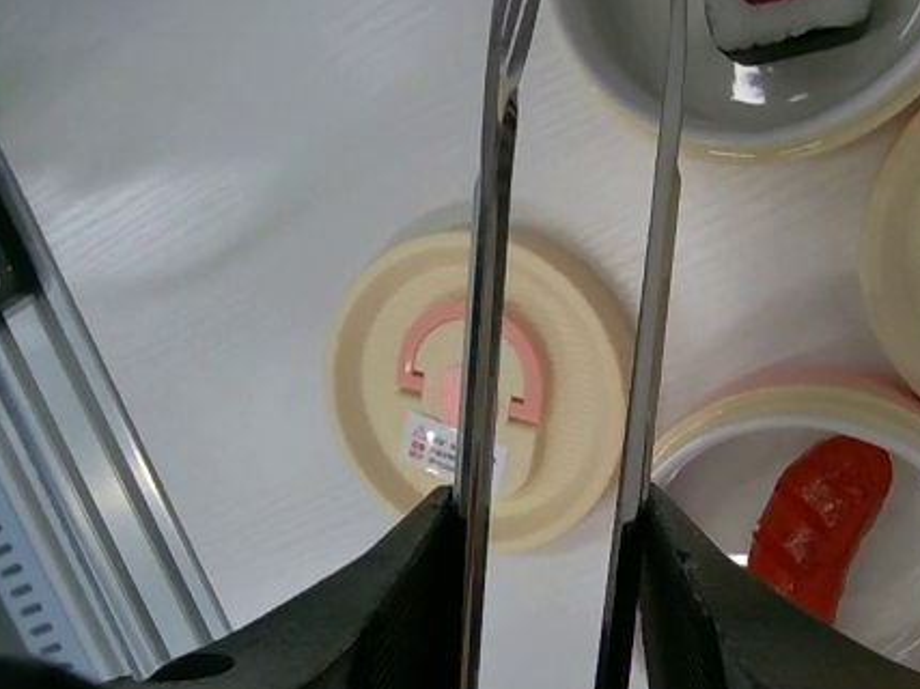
[INFO] axial distance tip to the red sausage at (828, 500): 0.04 m.
[INFO] the red sausage at (828, 500) side relative to gripper (left/right): Right.
